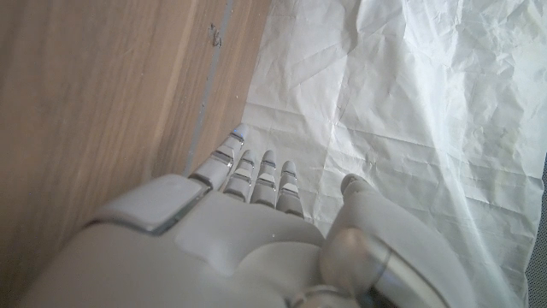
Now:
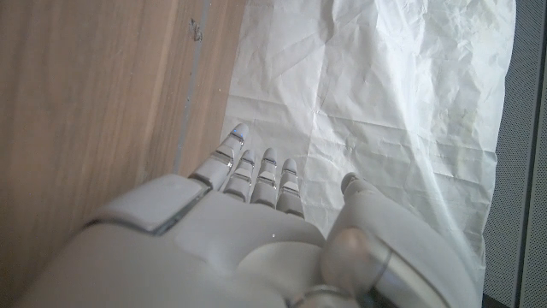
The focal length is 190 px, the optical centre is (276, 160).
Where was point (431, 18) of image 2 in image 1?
[465, 29]
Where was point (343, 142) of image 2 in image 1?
[362, 157]
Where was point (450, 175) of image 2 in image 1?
[486, 201]
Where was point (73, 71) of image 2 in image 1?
[73, 67]
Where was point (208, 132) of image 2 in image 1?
[222, 138]
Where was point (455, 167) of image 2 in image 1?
[492, 192]
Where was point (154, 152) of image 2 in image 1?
[162, 157]
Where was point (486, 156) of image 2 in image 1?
[531, 182]
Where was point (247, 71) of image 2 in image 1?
[266, 80]
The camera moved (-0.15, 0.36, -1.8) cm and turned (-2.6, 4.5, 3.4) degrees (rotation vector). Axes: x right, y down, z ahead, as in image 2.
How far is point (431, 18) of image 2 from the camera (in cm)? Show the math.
Match in image 1: (465, 29)
Lens distortion: small, but non-square pixels can throw off triangulation
Depth: about 60.2 cm
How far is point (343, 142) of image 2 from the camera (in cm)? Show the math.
Match in image 1: (362, 157)
Lens distortion: small
Without the rotation = (362, 157) rotated by (2.6, -4.5, -3.4) degrees = (344, 144)
Parallax in y = 144 - 142 = 2 px, too small to triangulate
Depth: about 56.6 cm
